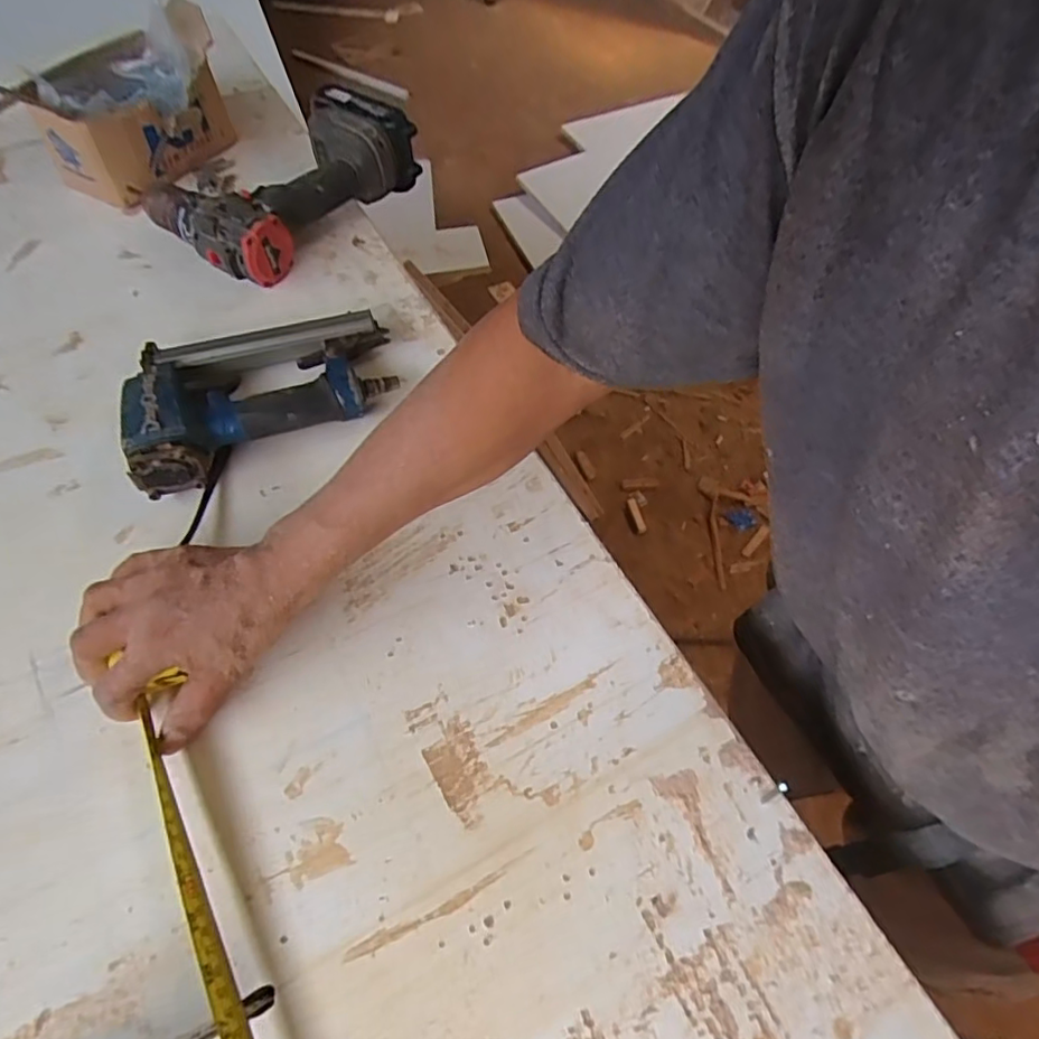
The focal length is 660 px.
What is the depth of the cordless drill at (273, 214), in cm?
64.3
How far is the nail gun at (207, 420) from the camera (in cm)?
51.7
